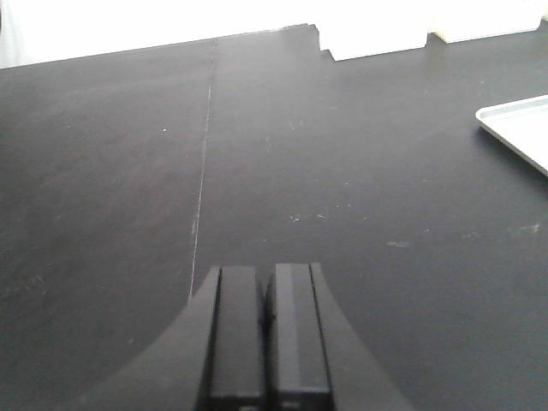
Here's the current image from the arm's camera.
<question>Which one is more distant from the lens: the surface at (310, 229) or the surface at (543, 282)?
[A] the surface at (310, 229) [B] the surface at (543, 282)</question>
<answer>A</answer>
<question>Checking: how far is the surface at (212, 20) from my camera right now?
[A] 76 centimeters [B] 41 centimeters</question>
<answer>A</answer>
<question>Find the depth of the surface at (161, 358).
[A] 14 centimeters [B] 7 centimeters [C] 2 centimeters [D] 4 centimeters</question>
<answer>B</answer>
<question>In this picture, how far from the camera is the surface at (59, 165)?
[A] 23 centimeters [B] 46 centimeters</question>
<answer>B</answer>
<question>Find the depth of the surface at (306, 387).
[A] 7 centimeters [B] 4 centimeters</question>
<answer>A</answer>
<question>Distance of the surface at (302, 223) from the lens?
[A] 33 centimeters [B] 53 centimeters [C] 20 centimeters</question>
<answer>A</answer>
